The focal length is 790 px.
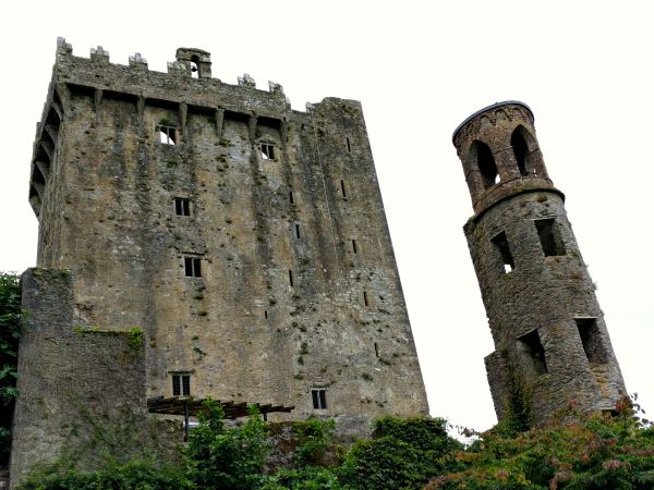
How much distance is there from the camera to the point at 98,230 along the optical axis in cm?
2850

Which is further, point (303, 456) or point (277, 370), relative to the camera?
point (277, 370)

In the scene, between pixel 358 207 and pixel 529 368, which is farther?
pixel 358 207

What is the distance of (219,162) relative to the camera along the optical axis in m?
32.6

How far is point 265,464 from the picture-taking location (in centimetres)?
1947

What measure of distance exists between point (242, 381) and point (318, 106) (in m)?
15.1

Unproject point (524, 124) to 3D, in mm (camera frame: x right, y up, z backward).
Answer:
(7880, 4798, -31656)

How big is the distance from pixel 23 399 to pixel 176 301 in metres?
11.3

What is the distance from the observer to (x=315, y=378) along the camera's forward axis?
2873cm

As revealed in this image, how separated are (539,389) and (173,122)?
17.8m

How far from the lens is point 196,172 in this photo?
31.8 m

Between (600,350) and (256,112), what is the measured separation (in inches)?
683

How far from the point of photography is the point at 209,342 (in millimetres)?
27719

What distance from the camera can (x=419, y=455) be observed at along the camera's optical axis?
76.8 ft

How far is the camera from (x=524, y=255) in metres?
27.7

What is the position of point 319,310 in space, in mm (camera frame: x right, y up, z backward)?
(-271, -2523, -30406)

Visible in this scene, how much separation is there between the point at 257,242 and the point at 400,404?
8.27 meters

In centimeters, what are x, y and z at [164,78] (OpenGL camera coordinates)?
(-684, 698, -3338)

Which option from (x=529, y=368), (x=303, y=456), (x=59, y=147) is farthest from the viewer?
(x=59, y=147)

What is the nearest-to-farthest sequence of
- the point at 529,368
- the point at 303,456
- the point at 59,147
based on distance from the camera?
the point at 303,456
the point at 529,368
the point at 59,147

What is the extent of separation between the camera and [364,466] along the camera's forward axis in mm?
21953

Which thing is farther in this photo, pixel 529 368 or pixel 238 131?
pixel 238 131

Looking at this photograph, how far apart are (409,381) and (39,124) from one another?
18936 millimetres
